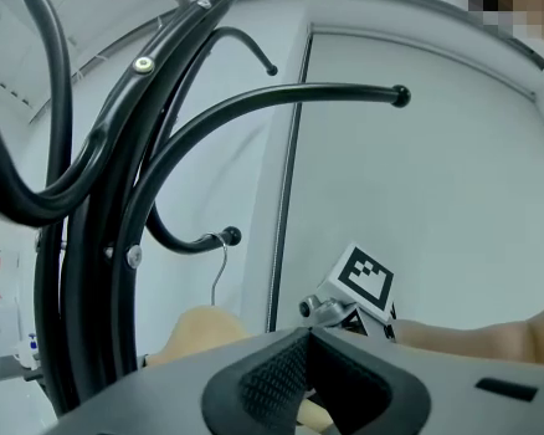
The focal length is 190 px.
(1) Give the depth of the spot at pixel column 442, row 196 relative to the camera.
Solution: 0.437 m
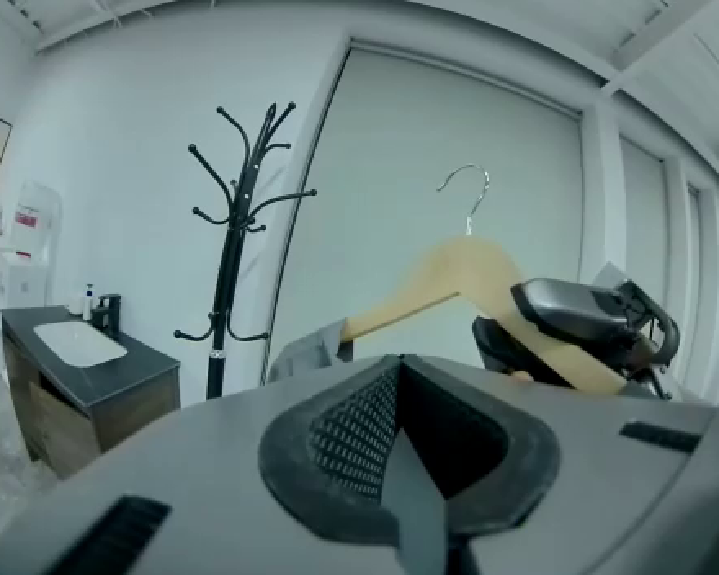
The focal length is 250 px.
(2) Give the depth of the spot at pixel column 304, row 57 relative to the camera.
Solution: 0.899 m
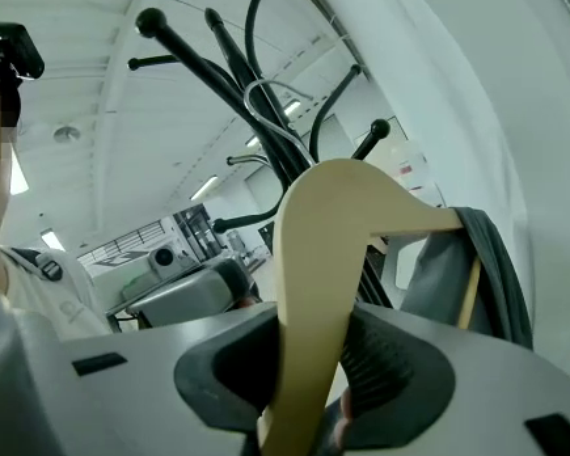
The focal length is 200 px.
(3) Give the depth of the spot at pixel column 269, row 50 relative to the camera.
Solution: 1.641 m
